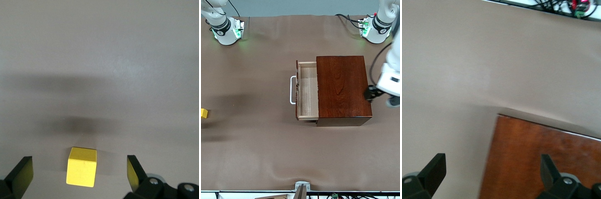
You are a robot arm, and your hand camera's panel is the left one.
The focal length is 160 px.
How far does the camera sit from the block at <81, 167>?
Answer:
10.9 in
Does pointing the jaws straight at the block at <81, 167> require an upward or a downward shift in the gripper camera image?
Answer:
Down
